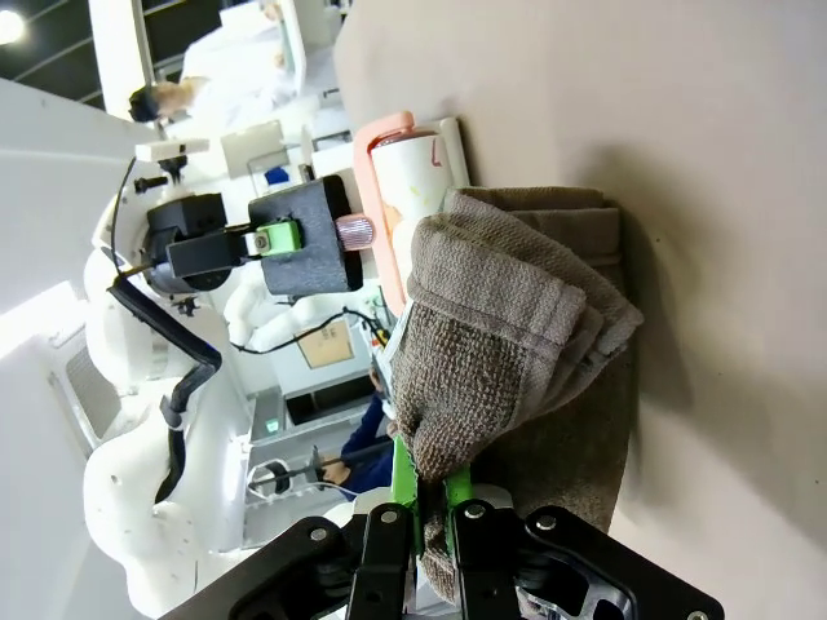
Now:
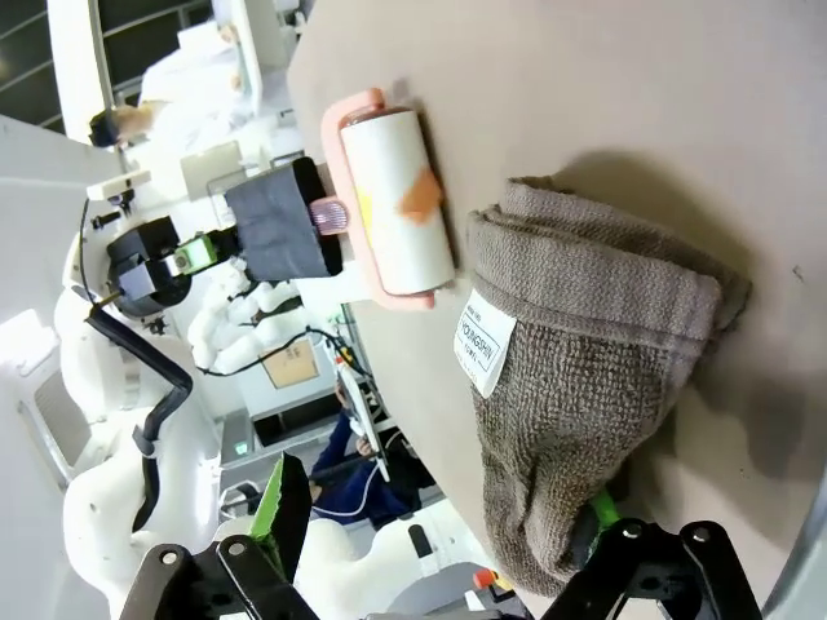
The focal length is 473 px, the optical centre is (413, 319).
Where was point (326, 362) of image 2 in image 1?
[361, 344]
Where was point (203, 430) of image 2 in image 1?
[235, 406]
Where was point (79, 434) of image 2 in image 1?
[109, 406]
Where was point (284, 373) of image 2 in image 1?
[319, 354]
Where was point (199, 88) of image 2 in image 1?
[242, 66]
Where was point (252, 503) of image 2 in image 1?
[280, 481]
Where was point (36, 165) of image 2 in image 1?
[75, 140]
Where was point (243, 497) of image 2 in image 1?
[271, 476]
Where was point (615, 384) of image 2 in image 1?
moved
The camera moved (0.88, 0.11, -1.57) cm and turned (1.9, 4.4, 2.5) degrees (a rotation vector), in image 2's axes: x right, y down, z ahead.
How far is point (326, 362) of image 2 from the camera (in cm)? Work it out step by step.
Match in image 1: (361, 344)
Lens distortion: small
Without the rotation = (361, 344) rotated by (-1.9, -4.4, -2.5) degrees = (325, 363)
Disparity in x = 325 - 326 = -1 px, too small to triangulate
Depth ≈ 322.3 cm
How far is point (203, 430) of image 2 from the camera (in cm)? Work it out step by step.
Match in image 1: (235, 406)
Lens distortion: too large to triangulate
Depth ≈ 502.4 cm
